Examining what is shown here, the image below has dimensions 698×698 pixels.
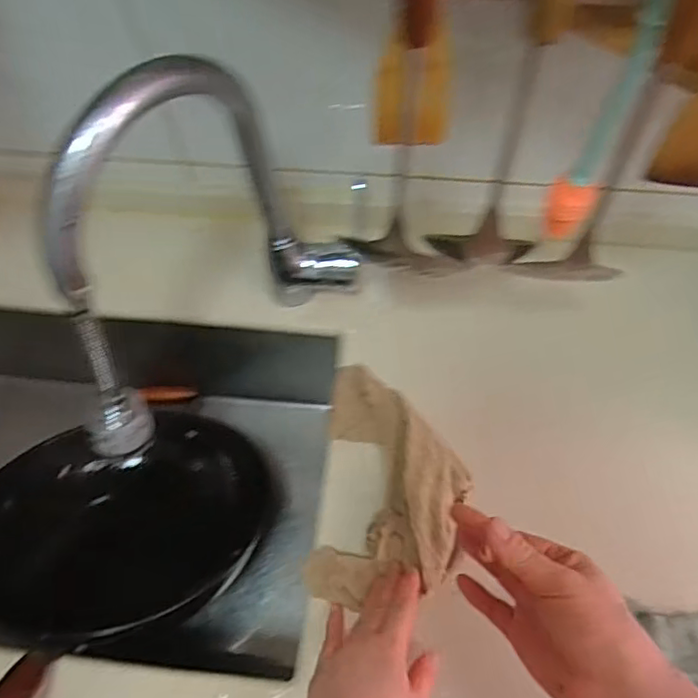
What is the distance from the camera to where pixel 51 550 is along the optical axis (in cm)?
66.5

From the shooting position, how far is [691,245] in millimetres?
674

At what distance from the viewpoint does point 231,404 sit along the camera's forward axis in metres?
0.890

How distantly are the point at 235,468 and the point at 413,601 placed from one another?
31.2 centimetres

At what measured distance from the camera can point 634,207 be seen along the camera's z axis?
2.204 ft

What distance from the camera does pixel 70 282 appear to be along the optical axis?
0.389 metres

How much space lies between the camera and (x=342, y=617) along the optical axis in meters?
0.521

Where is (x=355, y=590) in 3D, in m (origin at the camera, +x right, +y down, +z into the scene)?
(0.006, 0.209, 0.530)

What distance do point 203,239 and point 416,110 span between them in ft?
1.289

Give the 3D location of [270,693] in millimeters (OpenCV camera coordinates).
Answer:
(-66, 288, 512)

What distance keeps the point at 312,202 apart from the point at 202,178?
0.420 feet

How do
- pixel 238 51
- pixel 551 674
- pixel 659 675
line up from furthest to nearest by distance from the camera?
pixel 238 51, pixel 551 674, pixel 659 675

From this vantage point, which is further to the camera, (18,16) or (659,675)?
(18,16)

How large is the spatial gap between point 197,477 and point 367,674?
392 millimetres

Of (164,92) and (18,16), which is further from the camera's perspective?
(18,16)

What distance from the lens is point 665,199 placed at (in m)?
0.665

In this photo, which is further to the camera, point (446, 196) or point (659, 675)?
point (446, 196)

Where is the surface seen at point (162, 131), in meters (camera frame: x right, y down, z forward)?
(-0.191, -0.222, 0.626)

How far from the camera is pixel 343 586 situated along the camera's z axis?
1.742 ft

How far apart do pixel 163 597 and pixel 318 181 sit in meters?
0.491

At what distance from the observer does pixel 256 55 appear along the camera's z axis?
2.118 ft

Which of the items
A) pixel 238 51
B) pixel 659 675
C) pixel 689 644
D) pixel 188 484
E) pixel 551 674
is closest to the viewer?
pixel 659 675
